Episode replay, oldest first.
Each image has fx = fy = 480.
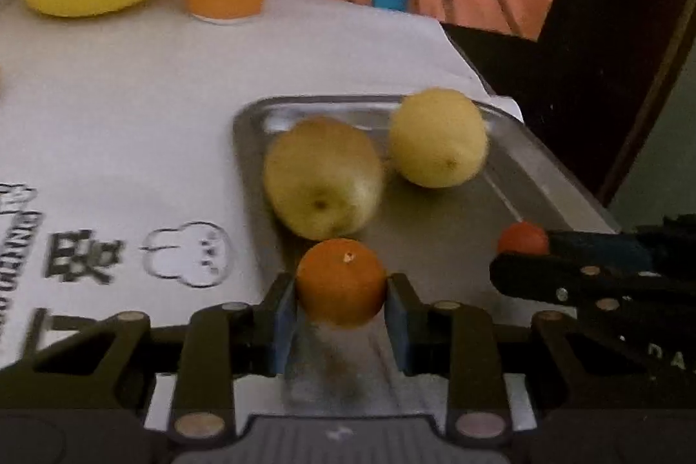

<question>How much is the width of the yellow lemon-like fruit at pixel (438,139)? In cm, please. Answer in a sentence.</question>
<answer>The yellow lemon-like fruit at pixel (438,139) is approximately 5.6 cm in width.</answer>
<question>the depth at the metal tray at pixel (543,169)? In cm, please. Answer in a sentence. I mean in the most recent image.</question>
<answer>The z-distance from the camera to the metal tray at pixel (543,169) is 30.0 cm.</answer>
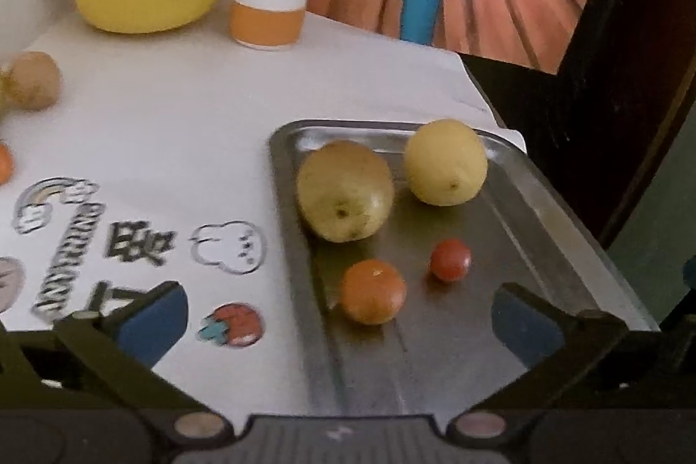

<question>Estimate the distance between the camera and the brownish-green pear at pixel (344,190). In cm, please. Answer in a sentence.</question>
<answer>Measured from the camera, the brownish-green pear at pixel (344,190) is 25.0 cm away.</answer>
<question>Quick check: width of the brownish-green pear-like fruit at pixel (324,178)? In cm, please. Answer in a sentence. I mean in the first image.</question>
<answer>A gripper closing on the brownish-green pear-like fruit at pixel (324,178) needs an opening of about 5.7 cm.</answer>
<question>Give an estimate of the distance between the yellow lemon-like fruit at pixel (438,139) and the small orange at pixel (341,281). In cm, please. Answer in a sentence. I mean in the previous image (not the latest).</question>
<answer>In the real scene, the yellow lemon-like fruit at pixel (438,139) and the small orange at pixel (341,281) are separated by 12.6 cm, point to point.</answer>
